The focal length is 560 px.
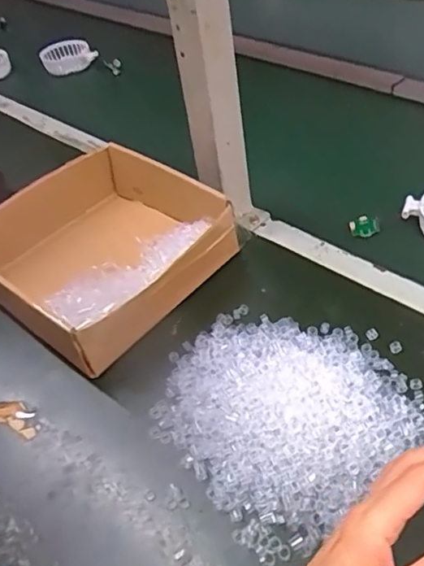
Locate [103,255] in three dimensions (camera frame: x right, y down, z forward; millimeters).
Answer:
(-122, -31, 650)

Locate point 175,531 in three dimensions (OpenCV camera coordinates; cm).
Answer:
(-2.5, 17.7, 40.8)

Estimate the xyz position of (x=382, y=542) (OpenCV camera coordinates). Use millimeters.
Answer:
(89, 135, 292)

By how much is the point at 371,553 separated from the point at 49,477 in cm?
26.4

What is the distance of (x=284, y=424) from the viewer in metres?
0.413

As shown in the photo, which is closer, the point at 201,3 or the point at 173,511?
the point at 173,511

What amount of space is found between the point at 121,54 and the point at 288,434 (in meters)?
1.104

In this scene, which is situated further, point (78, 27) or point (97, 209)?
point (78, 27)

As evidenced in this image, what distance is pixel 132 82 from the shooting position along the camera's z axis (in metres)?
1.376

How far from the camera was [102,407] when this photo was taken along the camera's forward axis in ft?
1.627

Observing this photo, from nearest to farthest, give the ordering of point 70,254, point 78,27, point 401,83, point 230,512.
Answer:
1. point 230,512
2. point 70,254
3. point 401,83
4. point 78,27

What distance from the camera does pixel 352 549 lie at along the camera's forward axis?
0.291 m

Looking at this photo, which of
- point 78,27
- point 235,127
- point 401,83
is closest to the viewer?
point 235,127

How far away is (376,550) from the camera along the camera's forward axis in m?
0.291

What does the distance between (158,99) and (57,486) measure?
1.179m

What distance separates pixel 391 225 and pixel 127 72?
0.957m

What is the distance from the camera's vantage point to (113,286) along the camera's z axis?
52.5 centimetres

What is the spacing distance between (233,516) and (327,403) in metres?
0.105

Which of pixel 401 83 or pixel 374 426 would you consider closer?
pixel 374 426

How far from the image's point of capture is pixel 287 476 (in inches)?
15.79

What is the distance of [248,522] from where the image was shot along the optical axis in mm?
397

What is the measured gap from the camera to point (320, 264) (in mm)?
565

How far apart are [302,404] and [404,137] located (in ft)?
1.568
